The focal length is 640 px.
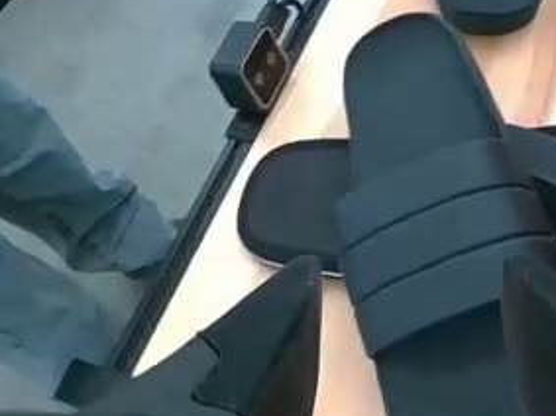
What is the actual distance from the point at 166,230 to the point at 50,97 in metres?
0.723

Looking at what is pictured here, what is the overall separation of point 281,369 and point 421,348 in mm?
202

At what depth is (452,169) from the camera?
25.6cm

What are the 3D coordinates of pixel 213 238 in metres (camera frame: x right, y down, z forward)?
(-0.039, 0.019, 0.406)

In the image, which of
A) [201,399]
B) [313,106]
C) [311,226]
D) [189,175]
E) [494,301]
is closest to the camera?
[201,399]

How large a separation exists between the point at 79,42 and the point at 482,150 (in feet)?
5.635

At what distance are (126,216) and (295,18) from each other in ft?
2.344

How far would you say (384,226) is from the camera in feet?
0.864

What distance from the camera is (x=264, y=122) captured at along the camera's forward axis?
0.438 meters

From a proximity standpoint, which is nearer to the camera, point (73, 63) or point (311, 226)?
point (311, 226)

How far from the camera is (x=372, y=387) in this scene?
12.98 inches

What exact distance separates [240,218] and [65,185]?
662mm

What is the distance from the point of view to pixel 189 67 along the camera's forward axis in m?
1.610

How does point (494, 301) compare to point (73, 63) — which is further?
point (73, 63)

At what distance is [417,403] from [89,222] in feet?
2.941

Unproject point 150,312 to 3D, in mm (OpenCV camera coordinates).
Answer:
(-75, 62, 395)

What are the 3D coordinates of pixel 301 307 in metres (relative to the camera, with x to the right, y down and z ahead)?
(0.003, 0.013, 0.084)

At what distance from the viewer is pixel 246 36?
414mm

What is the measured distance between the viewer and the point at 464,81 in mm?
312

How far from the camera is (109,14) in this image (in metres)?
1.817

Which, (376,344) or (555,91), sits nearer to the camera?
(376,344)

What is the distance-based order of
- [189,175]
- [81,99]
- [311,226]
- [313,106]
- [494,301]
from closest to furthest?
1. [494,301]
2. [311,226]
3. [313,106]
4. [189,175]
5. [81,99]

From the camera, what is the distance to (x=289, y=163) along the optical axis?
0.393 metres
